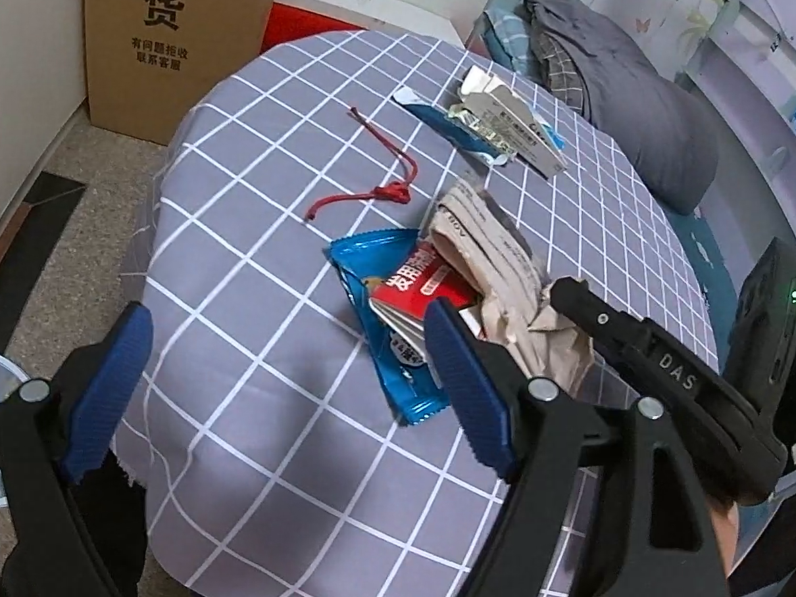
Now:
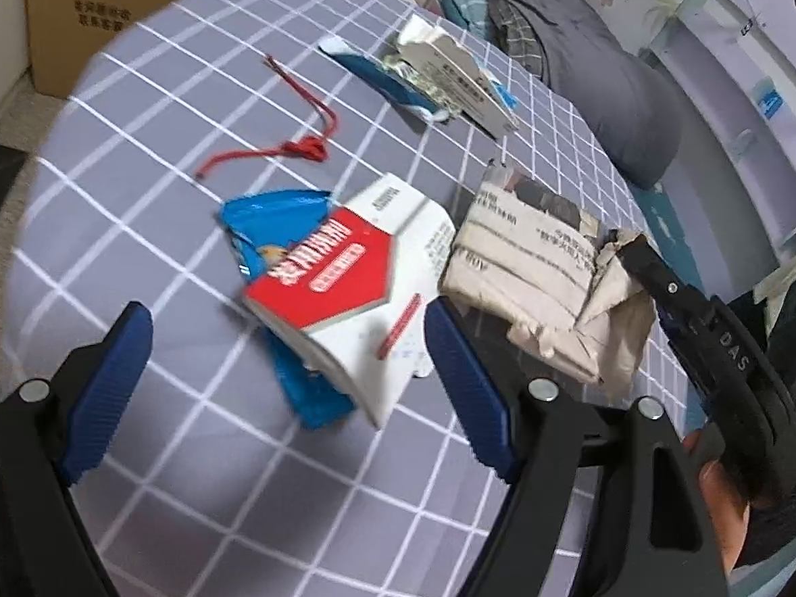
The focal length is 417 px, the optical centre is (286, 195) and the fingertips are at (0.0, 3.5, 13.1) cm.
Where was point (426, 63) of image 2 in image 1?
[486, 111]
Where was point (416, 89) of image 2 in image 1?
[478, 136]
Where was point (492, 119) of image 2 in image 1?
[543, 160]
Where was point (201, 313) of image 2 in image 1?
[318, 333]
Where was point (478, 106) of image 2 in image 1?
[532, 149]
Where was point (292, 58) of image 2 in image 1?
[371, 109]
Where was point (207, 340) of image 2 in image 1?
[325, 355]
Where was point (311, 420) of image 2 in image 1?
[410, 419]
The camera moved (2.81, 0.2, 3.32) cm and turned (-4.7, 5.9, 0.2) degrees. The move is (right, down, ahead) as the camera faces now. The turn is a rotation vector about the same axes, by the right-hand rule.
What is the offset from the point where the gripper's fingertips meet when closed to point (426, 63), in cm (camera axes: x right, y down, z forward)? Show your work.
Same point in image 1: (486, 111)
Lens distortion: large, but it mostly cancels out here
Corrected for the turn = (486, 111) rotated by (4.7, -5.9, -0.2) degrees = (438, 79)
Shift in y = 79 - 63 = 16 px
Pixels from centre = 79 - 195 = -116 px
Depth = (focal length * move down - pixels from centre * move ahead) / shift = (417 * 0.2 - (-116) * 3.32) / 16 = (83.4 - (-385.12)) / 16 = 468.52 / 16 = 29.3 cm
Right of the camera ≈ 10.6 cm
Down from the camera ≈ -9.9 cm
From the fingertips = (right, down, depth) - fingertips = (10.6, -9.9, 29.3) - (0.0, 3.5, 13.1) = (10.6, -13.4, 16.2) cm
Between the fingers? no
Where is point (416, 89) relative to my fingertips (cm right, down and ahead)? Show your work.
Same point in image 1: (478, 136)
Lens distortion: too large to triangulate
Depth ≈ 28.4 cm
Right of the camera ≈ 9.4 cm
Down from the camera ≈ -7.6 cm
From the fingertips = (right, down, depth) - fingertips = (9.4, -7.6, 28.4) - (0.0, 3.5, 13.1) = (9.4, -11.1, 15.3) cm
Between the fingers? no
